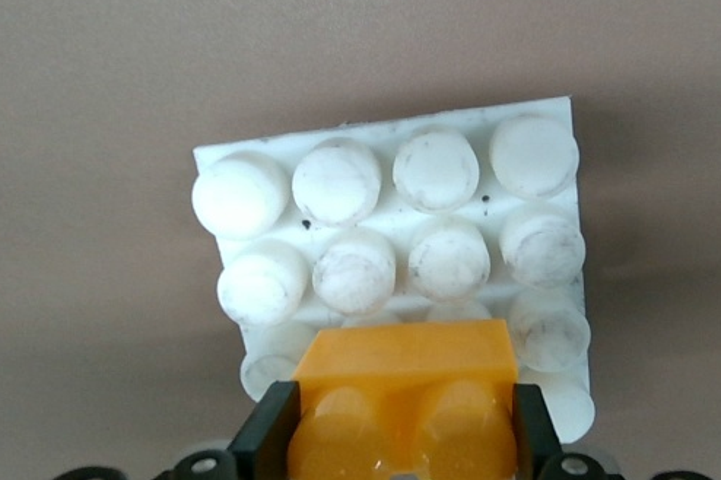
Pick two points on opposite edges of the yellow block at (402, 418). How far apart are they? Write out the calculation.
Physical span ~ 4.4 cm
Edge pixels: (397, 326), (405, 471)
Span in the image = sqrt((405 - 397)**2 + (471 - 326)**2) = 145 px
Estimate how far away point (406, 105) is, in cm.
19.6
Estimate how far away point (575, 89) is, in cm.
19.6
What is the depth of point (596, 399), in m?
0.232
